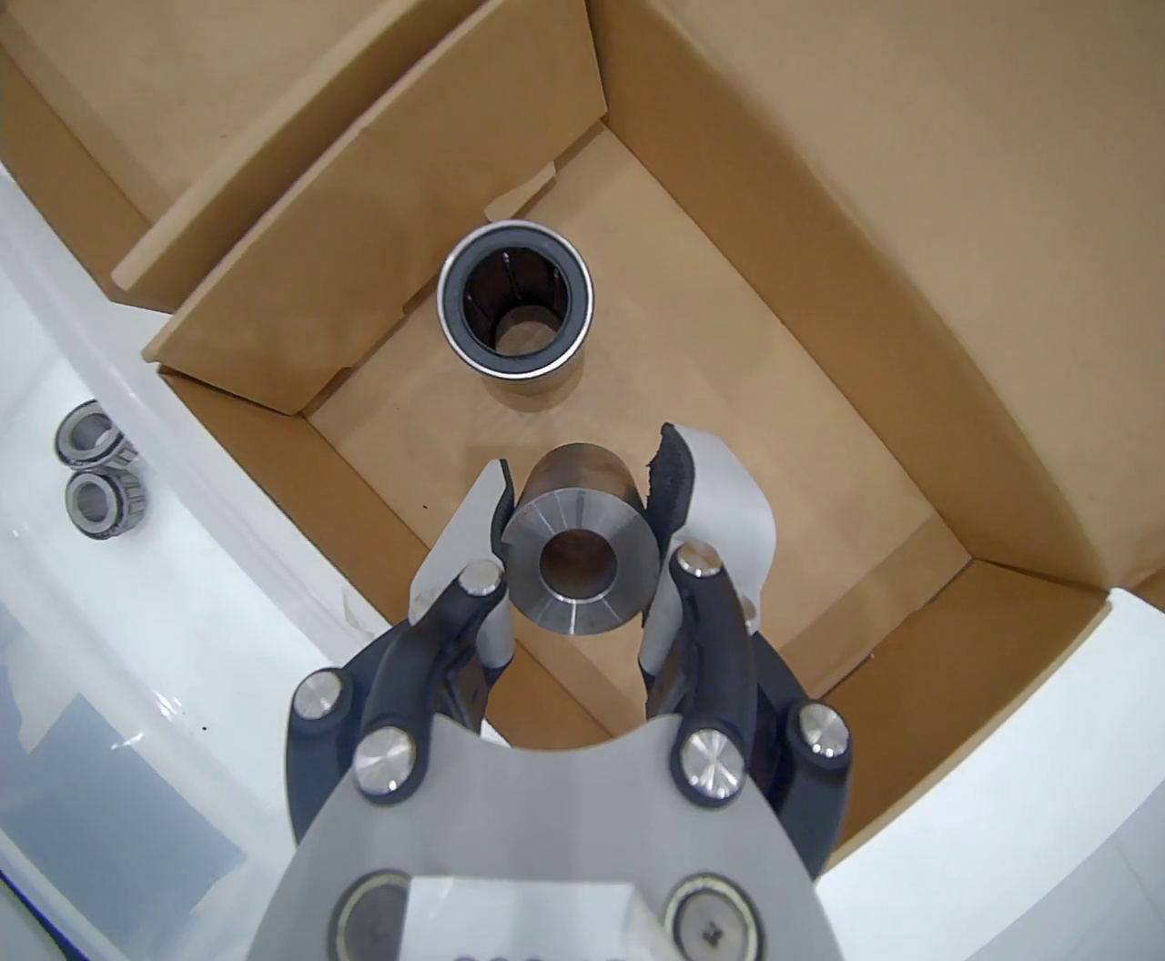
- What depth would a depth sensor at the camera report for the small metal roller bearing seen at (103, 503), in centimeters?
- Somewhere near 21.4 centimeters.
